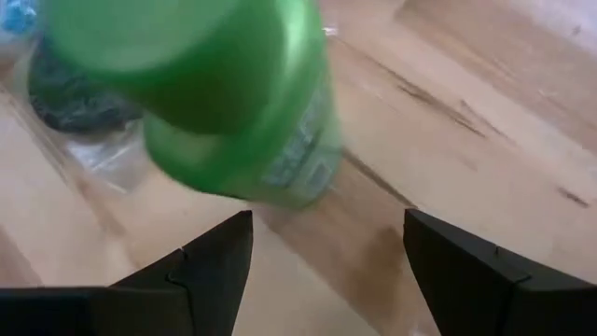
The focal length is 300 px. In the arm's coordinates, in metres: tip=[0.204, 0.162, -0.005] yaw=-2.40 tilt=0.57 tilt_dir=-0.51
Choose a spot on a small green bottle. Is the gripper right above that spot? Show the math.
Small green bottle: pixel (233, 103)
Where the gripper would land: (339, 221)
Gap right in the image ≈ -0.007 m
Gap up in the image ≈ 0.016 m
Image right, in the arm's axes = (cos(yaw), sin(yaw)) = (cos(-2.40), sin(-2.40)) = (-0.737, -0.675)
Image up, in the arm's axes = (-sin(yaw), cos(yaw)) = (0.675, -0.737)
Move = gap right × image right + gap up × image up = -0.007 × (-0.737, -0.675) + 0.016 × (0.675, -0.737) = (0.016, -0.007) m
New position = tip + move = (0.204, 0.162) + (0.016, -0.007) = (0.220, 0.155) m
Distance to move = √(0.016² + (-0.007)²) = 0.017 m
Lined up (within 0.02 m)? 0.017 < 0.02, so yes
